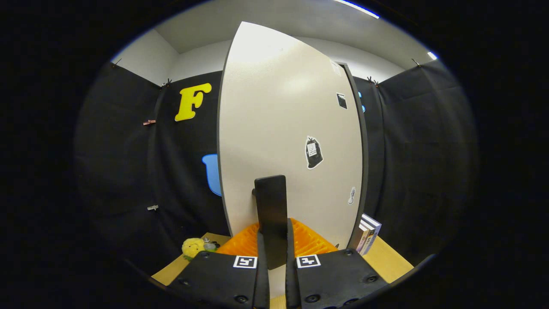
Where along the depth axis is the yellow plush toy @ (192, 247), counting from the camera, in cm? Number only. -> 46.6
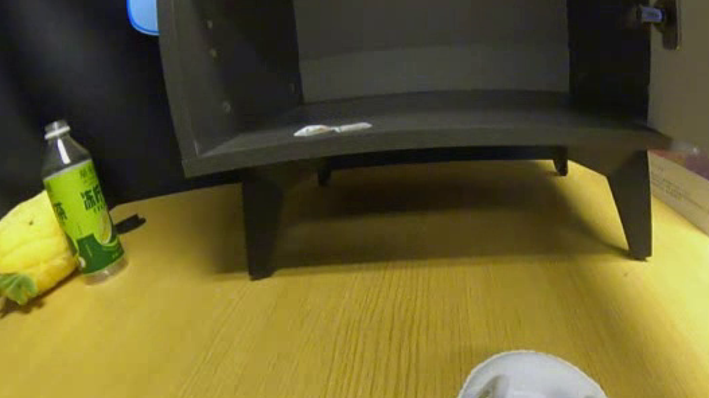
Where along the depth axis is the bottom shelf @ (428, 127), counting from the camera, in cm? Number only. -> 30.2
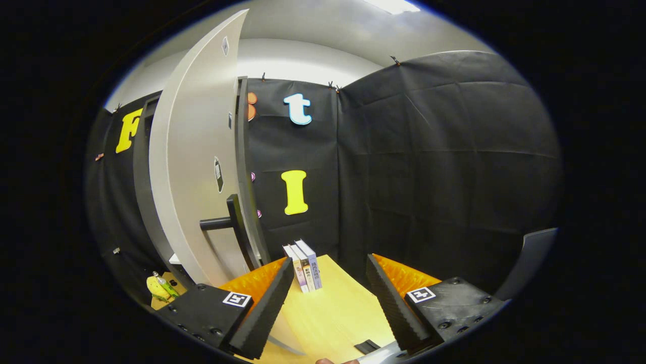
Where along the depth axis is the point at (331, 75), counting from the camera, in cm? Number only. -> 102.3
